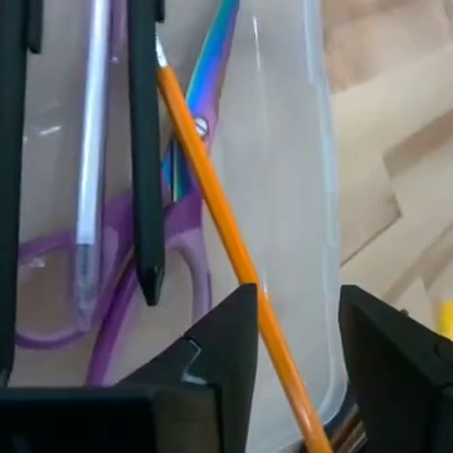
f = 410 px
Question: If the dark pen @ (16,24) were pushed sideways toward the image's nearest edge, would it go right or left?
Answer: left

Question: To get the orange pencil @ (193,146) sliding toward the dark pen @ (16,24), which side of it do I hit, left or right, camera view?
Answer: right

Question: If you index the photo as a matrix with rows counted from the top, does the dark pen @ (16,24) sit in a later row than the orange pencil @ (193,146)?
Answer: no

